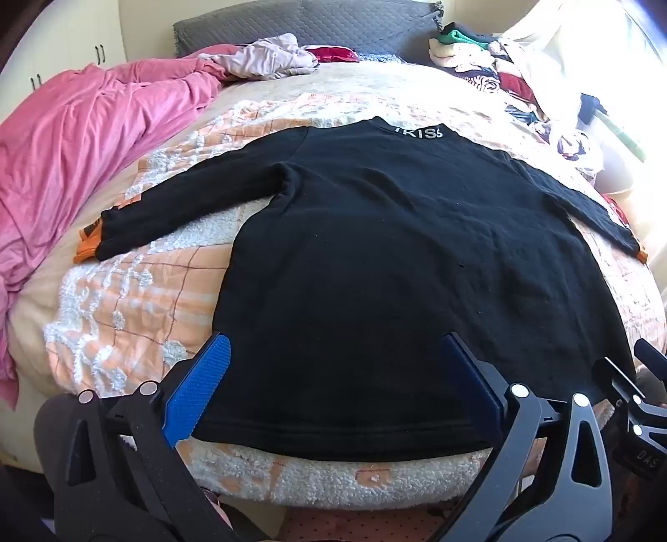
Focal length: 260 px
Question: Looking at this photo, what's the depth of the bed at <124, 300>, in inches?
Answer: 7.3in

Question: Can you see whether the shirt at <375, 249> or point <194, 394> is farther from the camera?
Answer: The shirt at <375, 249>

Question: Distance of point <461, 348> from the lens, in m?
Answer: 0.092m

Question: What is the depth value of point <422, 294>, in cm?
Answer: 18.2cm

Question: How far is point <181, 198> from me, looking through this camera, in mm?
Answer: 276mm

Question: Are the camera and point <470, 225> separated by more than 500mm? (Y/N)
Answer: N

